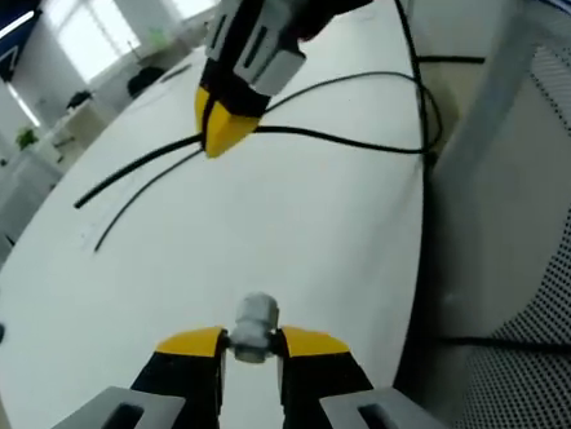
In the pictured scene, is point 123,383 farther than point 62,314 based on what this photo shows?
No

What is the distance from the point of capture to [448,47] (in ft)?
5.476

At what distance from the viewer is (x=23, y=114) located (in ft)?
9.589

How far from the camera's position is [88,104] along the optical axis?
234.9cm

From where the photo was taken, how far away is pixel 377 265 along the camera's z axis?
0.834ft

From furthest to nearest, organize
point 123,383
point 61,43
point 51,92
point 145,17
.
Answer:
point 51,92 → point 61,43 → point 145,17 → point 123,383

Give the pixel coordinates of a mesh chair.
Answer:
[569,178]

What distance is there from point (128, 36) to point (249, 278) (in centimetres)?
322.7

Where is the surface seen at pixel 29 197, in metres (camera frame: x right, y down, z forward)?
(-1.181, -0.070, 0.852)

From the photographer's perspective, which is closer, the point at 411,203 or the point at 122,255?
the point at 411,203

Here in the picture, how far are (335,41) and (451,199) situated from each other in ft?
2.112

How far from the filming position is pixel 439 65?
180.0 cm

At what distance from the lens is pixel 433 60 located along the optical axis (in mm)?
1814

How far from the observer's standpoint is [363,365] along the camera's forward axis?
20.1 cm

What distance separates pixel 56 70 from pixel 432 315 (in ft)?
15.721

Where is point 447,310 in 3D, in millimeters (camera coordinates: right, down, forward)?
(139, 81, 192)

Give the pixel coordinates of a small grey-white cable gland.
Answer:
(255,326)

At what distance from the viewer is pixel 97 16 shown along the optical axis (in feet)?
6.393

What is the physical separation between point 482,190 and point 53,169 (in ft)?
4.972
